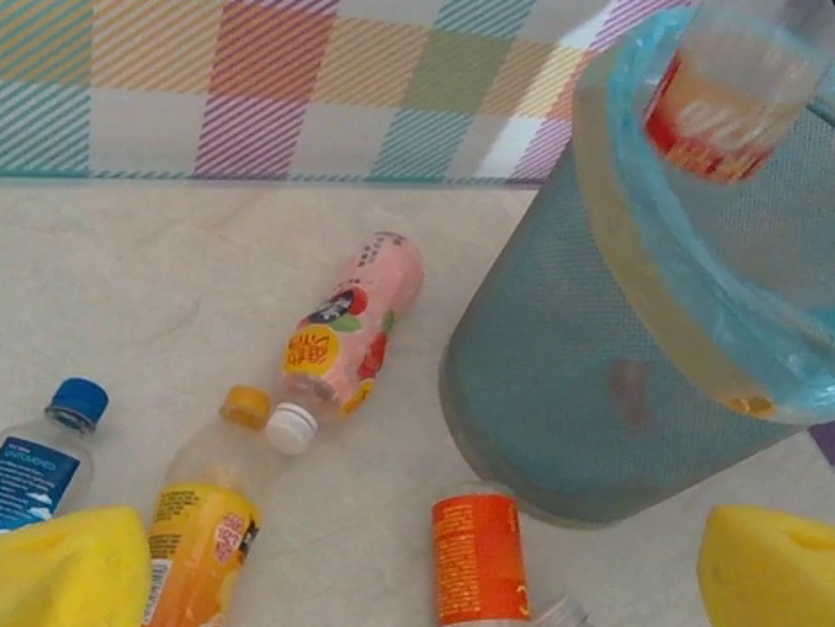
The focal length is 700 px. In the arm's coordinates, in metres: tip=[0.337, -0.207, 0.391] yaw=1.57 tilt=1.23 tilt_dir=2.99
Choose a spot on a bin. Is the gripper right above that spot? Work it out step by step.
Bin: pixel (608, 366)
Where the gripper would land: below the picture
Gap right in the picture ≈ 0.189 m
Gap up in the picture ≈ 0.198 m
Picture right, in the arm's axes = (cos(yaw), sin(yaw)) = (cos(1.57), sin(1.57)) = (0.001, 1.000)
Picture up, in the arm's axes = (-sin(yaw), cos(yaw)) = (-1.000, 0.001)
Move = gap right × picture right + gap up × picture up = 0.189 × (0.001, 1.000) + 0.198 × (-1.000, 0.001) = (-0.198, 0.189) m
New position = tip + move = (0.337, -0.207) + (-0.198, 0.189) = (0.139, -0.018) m
Distance to move = √((-0.198)² + 0.189²) = 0.274 m
Lined up (within 0.02 m)? 0.274 ≥ 0.02, so no
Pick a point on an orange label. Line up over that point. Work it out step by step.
Orange label: pixel (479, 570)
Where the gripper would land: below the picture
Gap right in the picture ≈ 0.163 m
Gap up in the picture ≈ 0.123 m
Picture right, in the arm's axes = (cos(yaw), sin(yaw)) = (cos(1.57), sin(1.57)) = (0.001, 1.000)
Picture up, in the arm's axes = (-sin(yaw), cos(yaw)) = (-1.000, 0.001)
Move = gap right × picture right + gap up × picture up = 0.163 × (0.001, 1.000) + 0.123 × (-1.000, 0.001) = (-0.123, 0.163) m
New position = tip + move = (0.337, -0.207) + (-0.123, 0.163) = (0.214, -0.044) m
Distance to move = √((-0.123)² + 0.163²) = 0.204 m
Lined up to begin with (within 0.02 m)? 0.204 ≥ 0.02, so no
